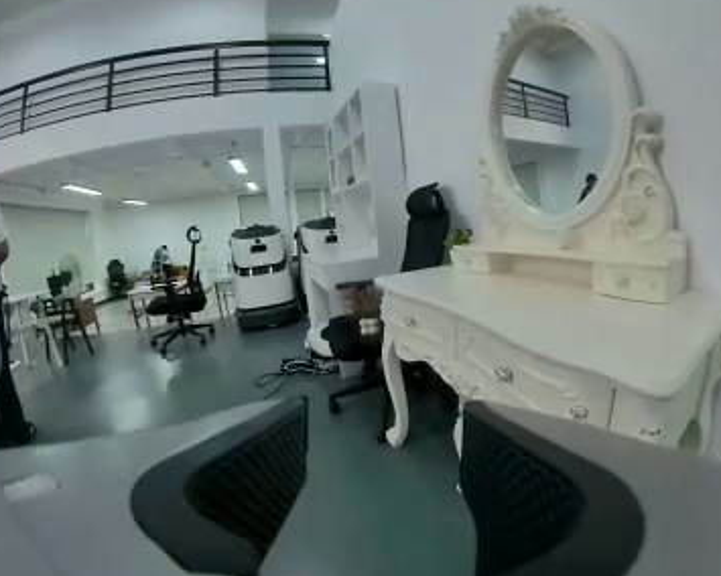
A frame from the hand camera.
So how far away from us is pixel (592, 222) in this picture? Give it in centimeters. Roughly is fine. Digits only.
66
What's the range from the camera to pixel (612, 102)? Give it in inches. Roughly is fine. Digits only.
20
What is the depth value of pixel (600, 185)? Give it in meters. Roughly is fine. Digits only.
0.60
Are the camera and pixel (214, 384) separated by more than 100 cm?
Yes
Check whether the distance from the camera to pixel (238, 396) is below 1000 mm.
No
